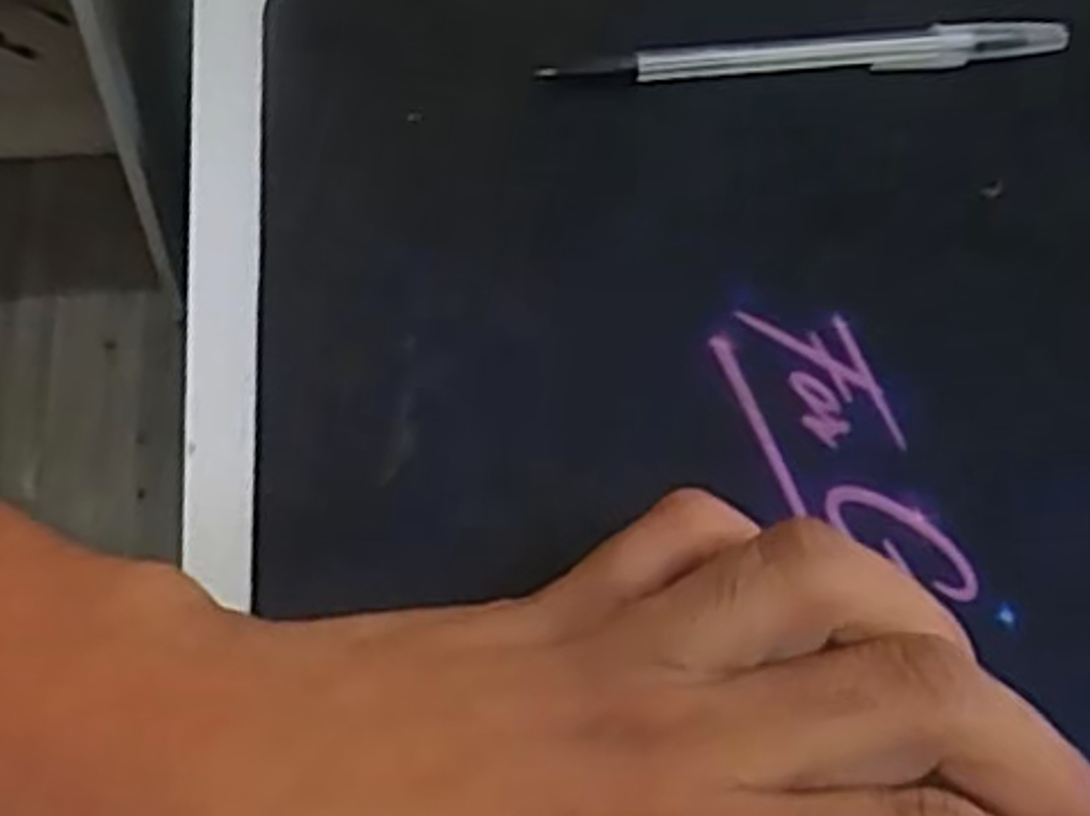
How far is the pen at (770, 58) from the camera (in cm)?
36.9
